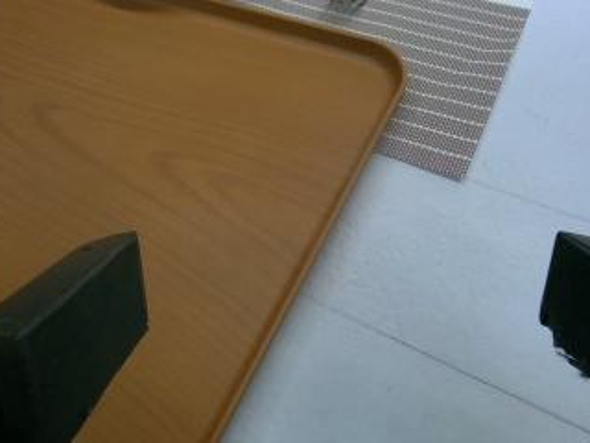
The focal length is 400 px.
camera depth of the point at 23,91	267 mm
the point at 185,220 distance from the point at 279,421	105 mm
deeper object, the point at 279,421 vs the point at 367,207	the point at 367,207
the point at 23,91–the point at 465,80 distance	283 mm
